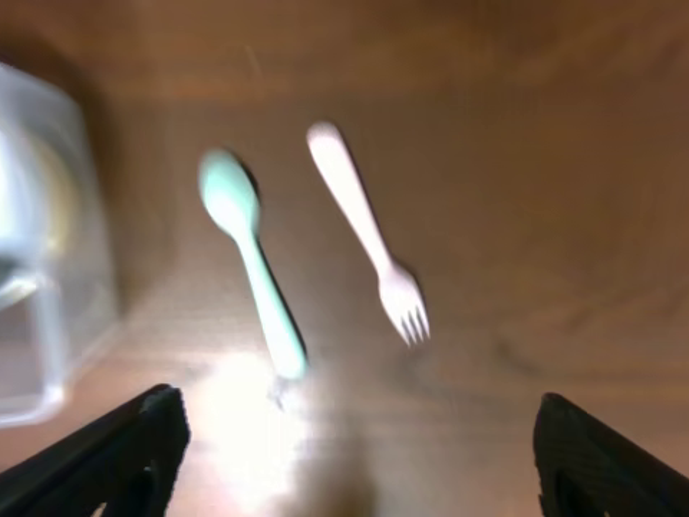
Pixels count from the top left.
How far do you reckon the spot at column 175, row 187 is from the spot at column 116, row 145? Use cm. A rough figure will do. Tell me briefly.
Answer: Just about 4 centimeters.
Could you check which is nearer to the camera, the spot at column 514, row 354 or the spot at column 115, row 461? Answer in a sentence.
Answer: Pretty sure it's the spot at column 115, row 461.
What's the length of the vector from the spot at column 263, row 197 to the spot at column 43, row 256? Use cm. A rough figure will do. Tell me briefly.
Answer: Roughly 13 centimeters.
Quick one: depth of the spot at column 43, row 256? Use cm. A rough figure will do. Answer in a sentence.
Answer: The spot at column 43, row 256 sits about 28 centimeters away.
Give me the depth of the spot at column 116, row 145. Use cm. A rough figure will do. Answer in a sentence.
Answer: The camera is 30 centimeters from the spot at column 116, row 145.
